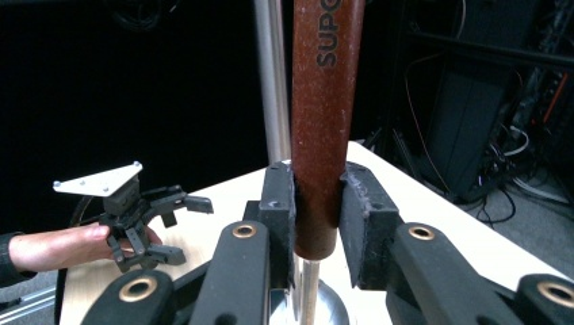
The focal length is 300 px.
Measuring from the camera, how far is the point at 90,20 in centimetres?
79.5

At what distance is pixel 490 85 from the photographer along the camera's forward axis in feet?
3.594

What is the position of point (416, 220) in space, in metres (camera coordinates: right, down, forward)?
(0.212, 0.095, 0.480)

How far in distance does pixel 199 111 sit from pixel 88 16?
402 mm

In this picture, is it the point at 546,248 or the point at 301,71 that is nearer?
the point at 301,71

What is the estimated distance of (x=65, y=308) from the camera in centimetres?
38.7

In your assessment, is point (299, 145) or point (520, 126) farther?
point (520, 126)

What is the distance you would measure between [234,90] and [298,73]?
1034mm

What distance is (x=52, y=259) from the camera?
1.178 ft

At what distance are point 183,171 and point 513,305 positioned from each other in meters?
1.145

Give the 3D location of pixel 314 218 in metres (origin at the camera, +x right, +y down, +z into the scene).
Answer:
(0.009, 0.018, 0.093)

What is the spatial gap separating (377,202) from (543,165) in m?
1.843

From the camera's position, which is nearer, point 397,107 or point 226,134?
point 226,134

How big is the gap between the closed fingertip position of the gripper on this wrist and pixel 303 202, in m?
0.022

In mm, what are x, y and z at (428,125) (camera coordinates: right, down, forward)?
(662, -172, 1368)

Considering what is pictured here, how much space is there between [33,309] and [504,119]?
6.751ft

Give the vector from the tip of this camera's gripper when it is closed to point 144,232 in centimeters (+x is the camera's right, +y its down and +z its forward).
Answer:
(-18.6, 8.1, 25.3)

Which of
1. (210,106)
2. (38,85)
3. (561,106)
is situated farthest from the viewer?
(561,106)

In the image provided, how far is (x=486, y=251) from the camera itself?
1.385 feet

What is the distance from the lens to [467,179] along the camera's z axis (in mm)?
1309

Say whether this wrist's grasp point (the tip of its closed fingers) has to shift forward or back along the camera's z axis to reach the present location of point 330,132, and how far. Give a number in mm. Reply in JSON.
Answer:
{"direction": "back", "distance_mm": 32}

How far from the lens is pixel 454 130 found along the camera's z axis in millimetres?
1278

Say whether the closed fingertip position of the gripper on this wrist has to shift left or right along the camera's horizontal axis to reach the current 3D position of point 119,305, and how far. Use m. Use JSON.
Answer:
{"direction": "left", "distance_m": 0.037}

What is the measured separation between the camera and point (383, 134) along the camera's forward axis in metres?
1.448

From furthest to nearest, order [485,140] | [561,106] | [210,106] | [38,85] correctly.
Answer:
[561,106]
[485,140]
[210,106]
[38,85]

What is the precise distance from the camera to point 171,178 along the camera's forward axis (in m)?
1.105

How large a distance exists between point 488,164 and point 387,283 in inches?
62.36
